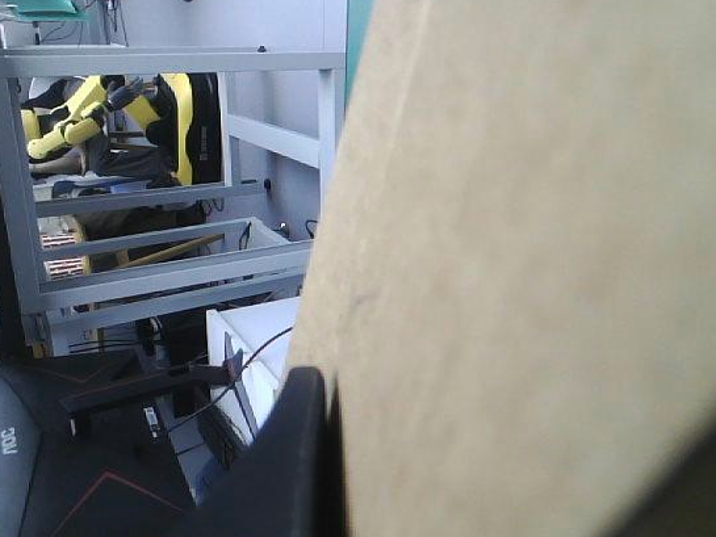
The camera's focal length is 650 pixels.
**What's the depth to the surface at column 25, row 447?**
around 132 centimetres

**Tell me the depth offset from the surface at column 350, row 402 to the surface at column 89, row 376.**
around 143 centimetres

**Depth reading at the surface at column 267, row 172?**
around 271 centimetres

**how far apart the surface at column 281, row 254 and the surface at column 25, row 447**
around 86 centimetres

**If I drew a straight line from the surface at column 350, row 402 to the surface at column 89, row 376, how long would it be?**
around 158 centimetres

